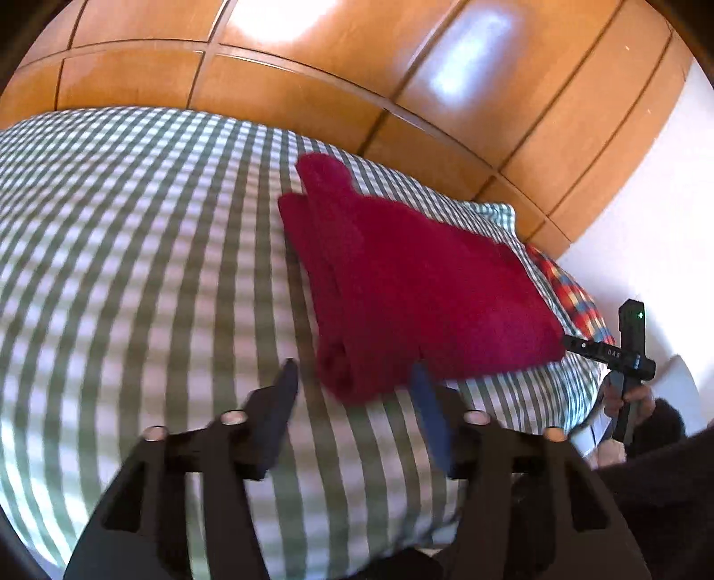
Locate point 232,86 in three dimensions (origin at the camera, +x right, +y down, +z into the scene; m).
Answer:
(-0.234, -0.400, 0.353)

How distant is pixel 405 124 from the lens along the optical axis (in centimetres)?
50.7

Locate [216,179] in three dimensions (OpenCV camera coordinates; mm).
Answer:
(-151, -131, 244)

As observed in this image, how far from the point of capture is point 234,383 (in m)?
0.137

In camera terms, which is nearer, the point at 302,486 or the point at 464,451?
the point at 464,451

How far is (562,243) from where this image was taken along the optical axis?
1.006 metres

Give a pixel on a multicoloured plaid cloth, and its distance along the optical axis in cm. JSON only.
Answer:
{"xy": [570, 289], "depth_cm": 63.0}

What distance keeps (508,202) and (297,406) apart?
884 mm

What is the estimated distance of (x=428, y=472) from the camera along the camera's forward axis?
156 mm

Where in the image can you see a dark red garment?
[415, 285]

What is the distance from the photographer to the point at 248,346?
0.157 m

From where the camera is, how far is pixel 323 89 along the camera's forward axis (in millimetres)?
411

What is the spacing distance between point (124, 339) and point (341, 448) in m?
0.142

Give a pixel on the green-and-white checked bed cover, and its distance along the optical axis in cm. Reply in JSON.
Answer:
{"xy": [133, 250], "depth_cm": 14.8}

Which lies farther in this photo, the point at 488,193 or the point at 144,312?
the point at 488,193

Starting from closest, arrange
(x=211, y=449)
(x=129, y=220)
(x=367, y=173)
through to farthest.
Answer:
(x=211, y=449) → (x=129, y=220) → (x=367, y=173)

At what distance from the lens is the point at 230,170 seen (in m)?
0.266

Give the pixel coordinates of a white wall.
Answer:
(661, 224)

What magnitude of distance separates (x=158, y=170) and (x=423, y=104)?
525 mm

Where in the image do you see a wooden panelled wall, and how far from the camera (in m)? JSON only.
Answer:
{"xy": [402, 80], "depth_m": 0.419}

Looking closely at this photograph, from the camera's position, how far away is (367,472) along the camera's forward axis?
139 mm

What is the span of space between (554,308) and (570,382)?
0.255 metres
